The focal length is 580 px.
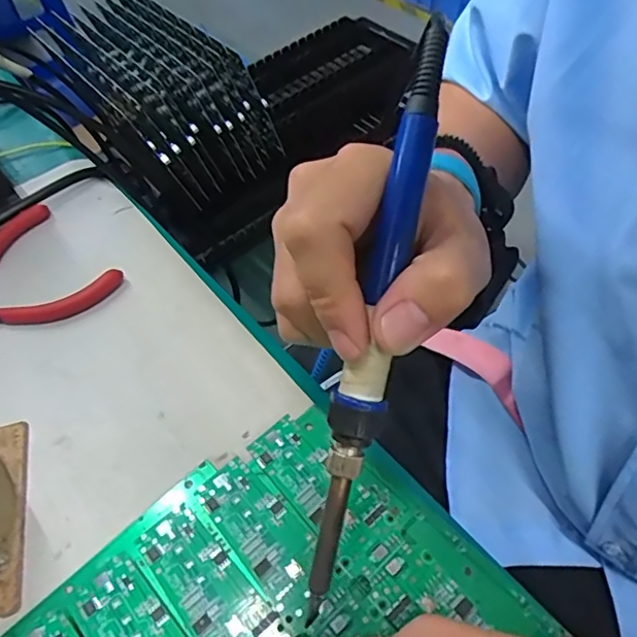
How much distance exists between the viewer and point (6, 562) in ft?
0.791

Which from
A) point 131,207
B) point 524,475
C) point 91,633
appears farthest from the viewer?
point 524,475

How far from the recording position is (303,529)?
0.236 m

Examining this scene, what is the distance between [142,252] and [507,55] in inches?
9.45

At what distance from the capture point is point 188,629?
218mm

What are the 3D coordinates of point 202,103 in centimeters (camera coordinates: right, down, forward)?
(-12.4, -22.9, 61.0)

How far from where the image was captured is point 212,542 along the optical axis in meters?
0.235

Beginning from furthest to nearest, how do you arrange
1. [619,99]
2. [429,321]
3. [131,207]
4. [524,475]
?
[524,475] > [131,207] > [619,99] > [429,321]

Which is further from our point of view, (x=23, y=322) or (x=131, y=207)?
(x=131, y=207)

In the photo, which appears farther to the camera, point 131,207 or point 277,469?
point 131,207

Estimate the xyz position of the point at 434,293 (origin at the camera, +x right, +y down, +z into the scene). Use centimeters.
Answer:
(3.7, -0.8, 18.6)

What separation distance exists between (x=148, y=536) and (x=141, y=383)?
0.264ft

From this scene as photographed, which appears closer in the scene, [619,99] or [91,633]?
[91,633]

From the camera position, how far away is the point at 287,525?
0.779 feet

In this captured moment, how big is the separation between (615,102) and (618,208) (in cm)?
5.0

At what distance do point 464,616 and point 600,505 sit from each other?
17.2 centimetres

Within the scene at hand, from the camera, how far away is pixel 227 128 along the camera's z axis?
1.959 ft

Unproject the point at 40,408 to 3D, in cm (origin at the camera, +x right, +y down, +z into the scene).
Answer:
(-13.7, 4.5, 28.6)

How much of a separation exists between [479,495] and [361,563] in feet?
0.719

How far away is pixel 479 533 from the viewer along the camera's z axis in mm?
412

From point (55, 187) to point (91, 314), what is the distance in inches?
4.09

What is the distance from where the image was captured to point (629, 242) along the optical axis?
281 millimetres

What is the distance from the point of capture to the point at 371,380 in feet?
0.649
